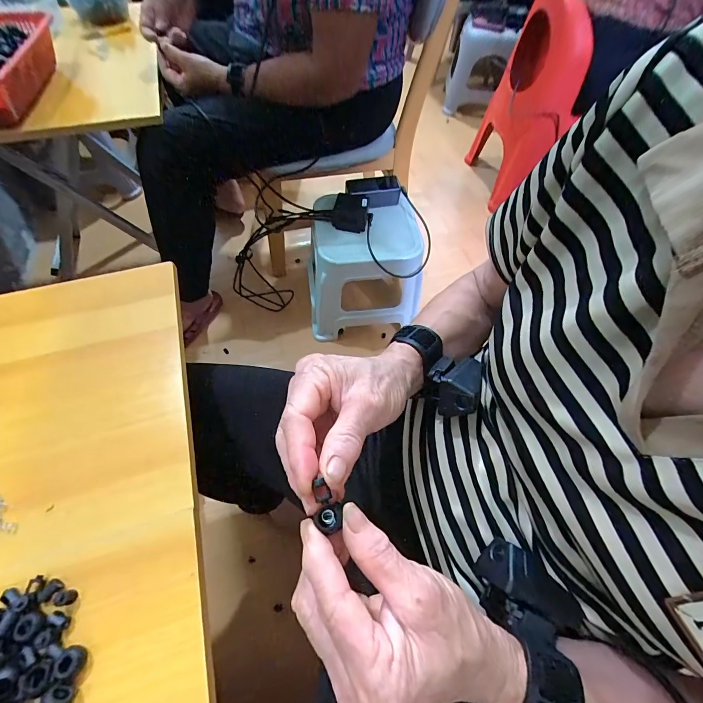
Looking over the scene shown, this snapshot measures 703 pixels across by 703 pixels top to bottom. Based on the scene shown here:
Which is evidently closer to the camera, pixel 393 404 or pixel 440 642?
pixel 440 642

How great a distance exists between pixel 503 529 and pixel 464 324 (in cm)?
18.2

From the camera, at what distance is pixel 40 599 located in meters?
0.251

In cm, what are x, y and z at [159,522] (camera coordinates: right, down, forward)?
(-15.6, 13.9, 28.2)

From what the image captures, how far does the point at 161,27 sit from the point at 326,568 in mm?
1027

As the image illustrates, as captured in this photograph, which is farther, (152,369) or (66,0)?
(66,0)

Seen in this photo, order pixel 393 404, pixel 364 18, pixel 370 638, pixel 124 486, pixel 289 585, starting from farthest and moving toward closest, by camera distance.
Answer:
pixel 289 585, pixel 364 18, pixel 124 486, pixel 393 404, pixel 370 638

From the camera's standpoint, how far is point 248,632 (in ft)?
2.069

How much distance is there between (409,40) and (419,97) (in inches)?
5.19

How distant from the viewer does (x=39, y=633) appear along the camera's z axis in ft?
0.784

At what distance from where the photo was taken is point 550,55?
1028 mm

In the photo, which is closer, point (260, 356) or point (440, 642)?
point (440, 642)

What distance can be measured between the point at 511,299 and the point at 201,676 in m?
0.342

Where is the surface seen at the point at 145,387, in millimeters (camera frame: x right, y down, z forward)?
(-202, 35, 338)

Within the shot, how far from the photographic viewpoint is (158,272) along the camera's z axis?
421mm

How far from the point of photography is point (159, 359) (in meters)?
0.350

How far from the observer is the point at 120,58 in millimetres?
771

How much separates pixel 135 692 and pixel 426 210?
151.4 centimetres

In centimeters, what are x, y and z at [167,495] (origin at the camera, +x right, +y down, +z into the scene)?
(-15.5, 12.1, 29.2)

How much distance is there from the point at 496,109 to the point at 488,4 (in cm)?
69.8

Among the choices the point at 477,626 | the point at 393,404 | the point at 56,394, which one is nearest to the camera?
the point at 477,626

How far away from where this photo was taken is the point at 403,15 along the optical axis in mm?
632

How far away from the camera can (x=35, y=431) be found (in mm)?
317
